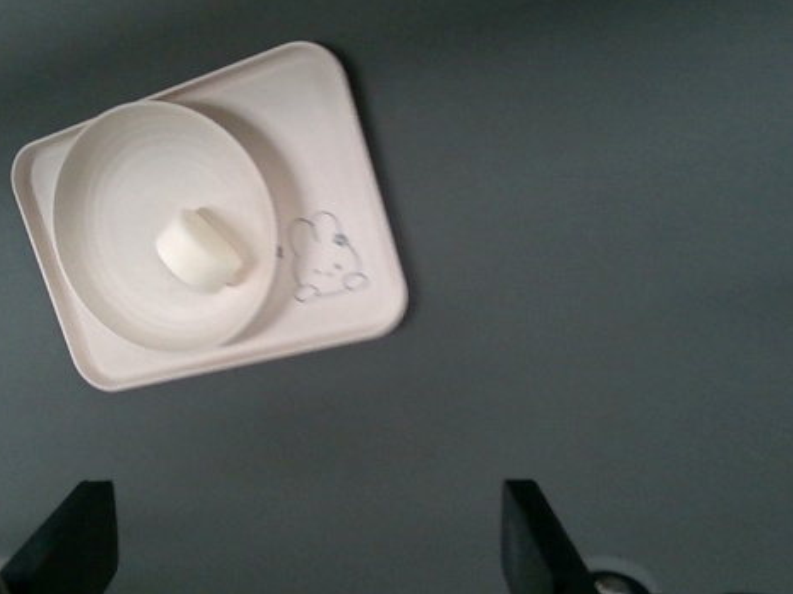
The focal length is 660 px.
How much is the distance from the bun at (x=199, y=249) to the plate at (x=114, y=244)?
About 0.10 metres.
What's the actual width across the bun at (x=199, y=249)?
About 0.07 metres.
Tell me the distance from the viewpoint to the bun at (x=199, y=249).
About 0.49 metres.
How far back from the lens is the tray at (x=353, y=201)?
About 0.48 metres.
What's the z-distance of the plate at (x=114, y=244) from the camera?
About 0.54 metres.
